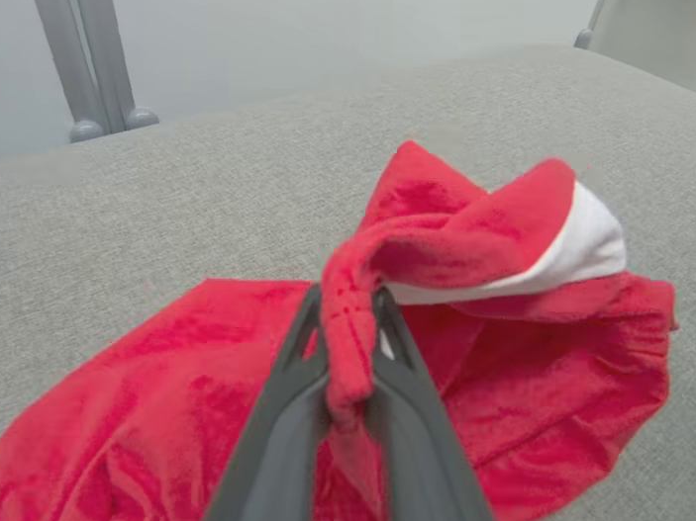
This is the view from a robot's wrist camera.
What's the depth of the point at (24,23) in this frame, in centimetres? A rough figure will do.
48 cm
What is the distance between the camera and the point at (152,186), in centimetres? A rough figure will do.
28 cm
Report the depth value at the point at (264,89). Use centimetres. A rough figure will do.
69 cm
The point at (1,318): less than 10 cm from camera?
no
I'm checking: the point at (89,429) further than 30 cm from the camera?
no
